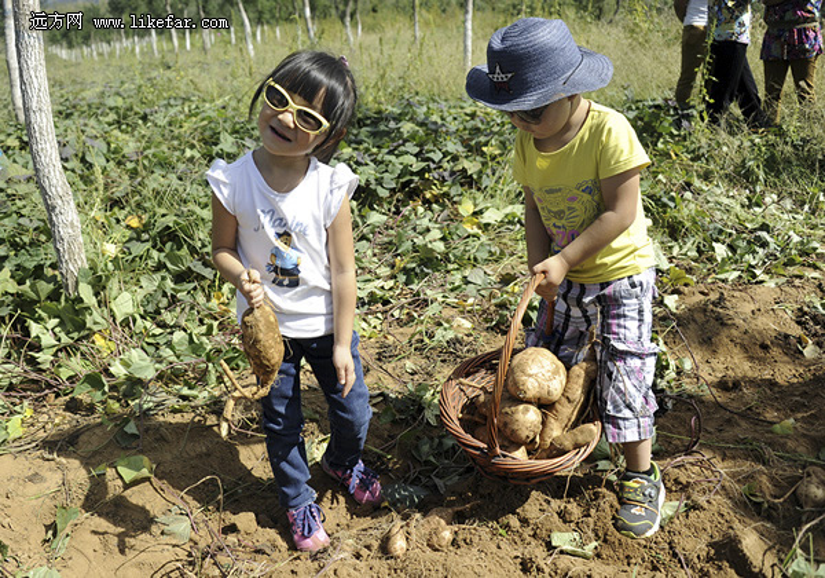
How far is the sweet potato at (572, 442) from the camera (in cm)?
202.3
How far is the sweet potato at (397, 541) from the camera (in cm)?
210.5
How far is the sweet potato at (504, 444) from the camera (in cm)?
203.5
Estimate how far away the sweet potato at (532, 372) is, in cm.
206.2
